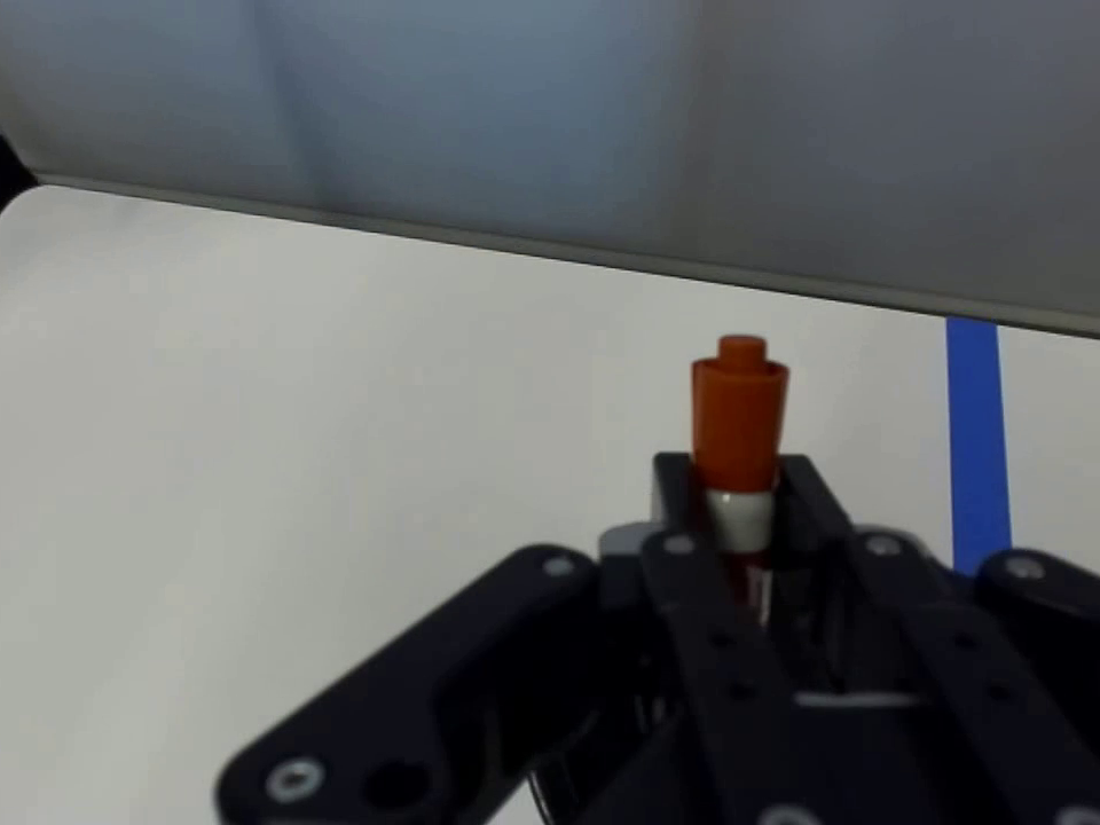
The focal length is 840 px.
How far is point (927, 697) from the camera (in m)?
0.090
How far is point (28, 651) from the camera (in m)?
0.329
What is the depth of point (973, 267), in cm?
120.8
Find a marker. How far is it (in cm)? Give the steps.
Location: (739, 382)
Endpoints: (740, 335), (740, 567)
Span in the image = 567 - 335 = 232 px
Real span ≈ 4.3 cm
Distance from the camera = focal length × real span / span in the image = 840 × 4.3 / 232 = 15.6 cm
